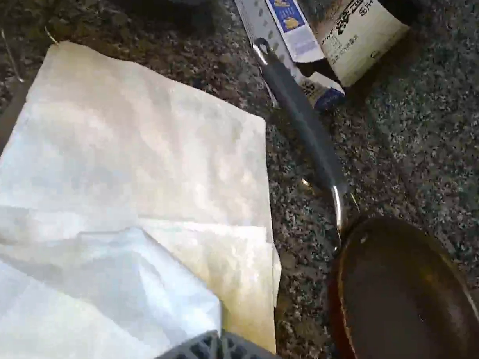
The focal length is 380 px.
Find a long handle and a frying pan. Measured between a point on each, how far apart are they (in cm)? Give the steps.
Long handle: at (303, 116), depth: about 31.8 cm
Frying pan: at (411, 334), depth: about 33.3 cm
Offset across the image: about 21.7 cm
Depth offset = 33.3 - 31.8 = 1.5 cm
Total distance = sqrt(offset across the image^2 + depth offset^2) = sqrt(21.7^2 + 1.5^2) = 21.8 cm
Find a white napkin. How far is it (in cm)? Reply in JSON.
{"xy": [70, 275], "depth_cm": 16.9}
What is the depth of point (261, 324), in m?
0.23
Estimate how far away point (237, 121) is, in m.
0.30
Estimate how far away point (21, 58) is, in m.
0.28
